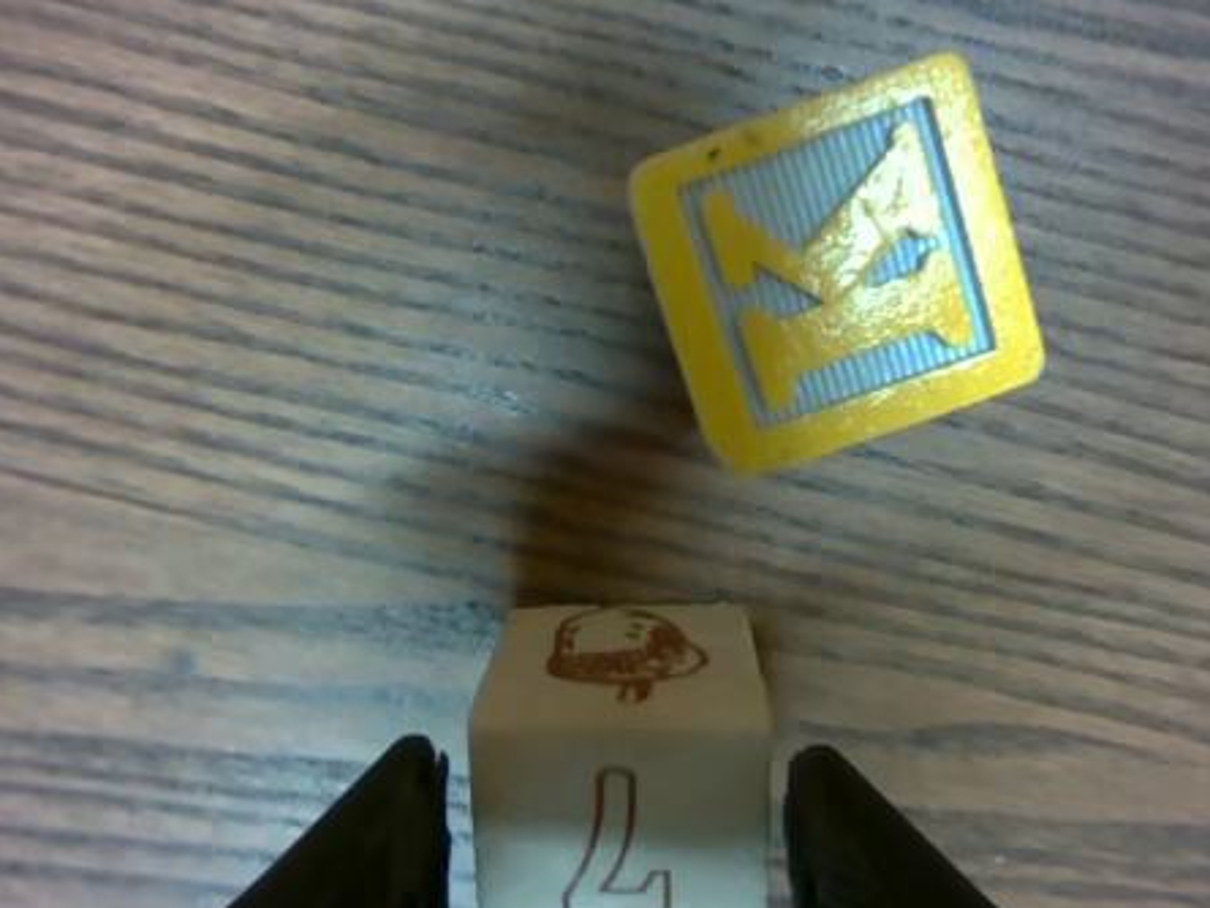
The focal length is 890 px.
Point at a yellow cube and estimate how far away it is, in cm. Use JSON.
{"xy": [819, 218], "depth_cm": 7.5}
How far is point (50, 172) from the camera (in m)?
0.104
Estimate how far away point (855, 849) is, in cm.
6.9
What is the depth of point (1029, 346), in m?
0.077
